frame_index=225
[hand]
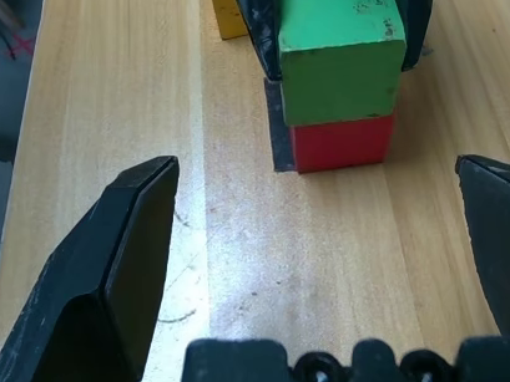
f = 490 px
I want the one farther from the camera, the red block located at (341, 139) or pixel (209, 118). pixel (209, 118)
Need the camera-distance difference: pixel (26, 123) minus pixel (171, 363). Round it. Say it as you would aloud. five centimetres
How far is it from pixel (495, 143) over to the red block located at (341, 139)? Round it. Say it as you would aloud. eight centimetres
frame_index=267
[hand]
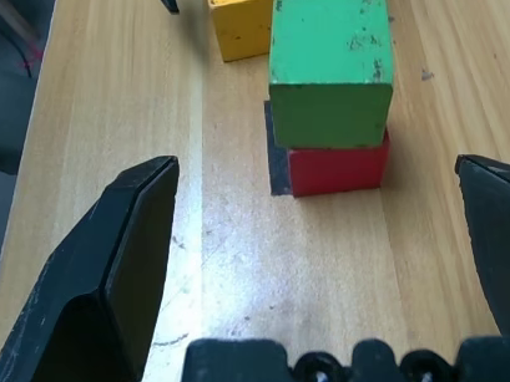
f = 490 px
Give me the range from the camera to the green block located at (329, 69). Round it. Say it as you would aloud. fifteen centimetres
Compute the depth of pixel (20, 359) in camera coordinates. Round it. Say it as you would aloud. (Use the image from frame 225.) seven centimetres
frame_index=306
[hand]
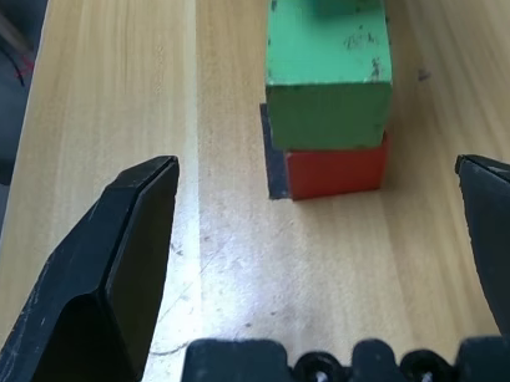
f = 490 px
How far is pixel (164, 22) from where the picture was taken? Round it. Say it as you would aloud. twenty-seven centimetres
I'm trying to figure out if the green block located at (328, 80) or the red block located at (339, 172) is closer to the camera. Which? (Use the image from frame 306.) the green block
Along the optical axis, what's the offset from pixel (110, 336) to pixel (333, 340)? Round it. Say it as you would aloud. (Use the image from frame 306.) ten centimetres
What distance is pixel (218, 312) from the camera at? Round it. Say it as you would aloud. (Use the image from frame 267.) twenty centimetres
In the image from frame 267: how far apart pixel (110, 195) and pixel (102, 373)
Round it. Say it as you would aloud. three centimetres
